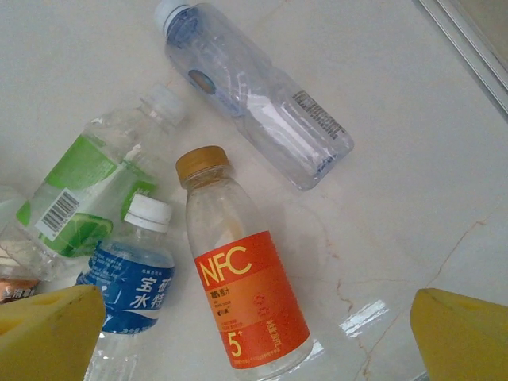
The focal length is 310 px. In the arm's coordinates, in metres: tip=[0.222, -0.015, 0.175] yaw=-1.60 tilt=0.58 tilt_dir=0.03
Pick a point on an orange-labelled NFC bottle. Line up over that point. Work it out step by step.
Orange-labelled NFC bottle: at (247, 298)
Where the gripper would land: (262, 261)
Gap right in the picture ≈ -0.009 m
Gap up in the picture ≈ -0.022 m
Picture right, in the arm's axes = (cos(yaw), sin(yaw)) = (cos(-1.60), sin(-1.60)) = (-0.029, -1.000)
Picture up, in the arm's axes = (-sin(yaw), cos(yaw)) = (1.000, -0.029)
Move = gap right × picture right + gap up × picture up = -0.009 × (-0.029, -1.000) + (-0.022) × (1.000, -0.029) = (-0.022, 0.010) m
Target = tip + move = (0.222, -0.015) + (-0.022, 0.010) = (0.200, -0.005) m
Distance to move = √((-0.022)² + 0.010²) = 0.024 m
Lined up already (within 0.02 m)? 0.024 ≥ 0.02, so no
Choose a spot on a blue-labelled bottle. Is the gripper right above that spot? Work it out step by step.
Blue-labelled bottle: at (131, 281)
Where the gripper would land: (262, 261)
Gap right in the picture ≈ -0.083 m
Gap up in the picture ≈ -0.013 m
Picture right, in the arm's axes = (cos(yaw), sin(yaw)) = (cos(-1.60), sin(-1.60)) = (-0.029, -1.000)
Picture up, in the arm's axes = (-sin(yaw), cos(yaw)) = (1.000, -0.029)
Move = gap right × picture right + gap up × picture up = -0.083 × (-0.029, -1.000) + (-0.013) × (1.000, -0.029) = (-0.011, 0.083) m
Target = tip + move = (0.222, -0.015) + (-0.011, 0.083) = (0.211, 0.068) m
Distance to move = √((-0.011)² + 0.083²) = 0.084 m
Lined up (within 0.02 m)? 0.084 ≥ 0.02, so no
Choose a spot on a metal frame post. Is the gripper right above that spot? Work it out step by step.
Metal frame post: at (468, 40)
Where the gripper would land: (262, 261)
Gap right in the picture ≈ 0.179 m
Gap up in the picture ≈ 0.182 m
Picture right, in the arm's axes = (cos(yaw), sin(yaw)) = (cos(-1.60), sin(-1.60)) = (-0.029, -1.000)
Picture up, in the arm's axes = (-sin(yaw), cos(yaw)) = (1.000, -0.029)
Move = gap right × picture right + gap up × picture up = 0.179 × (-0.029, -1.000) + 0.182 × (1.000, -0.029) = (0.177, -0.184) m
Target = tip + move = (0.222, -0.015) + (0.177, -0.184) = (0.399, -0.199) m
Distance to move = √(0.177² + (-0.184)²) = 0.255 m
Lined up (within 0.02 m)? 0.255 ≥ 0.02, so no
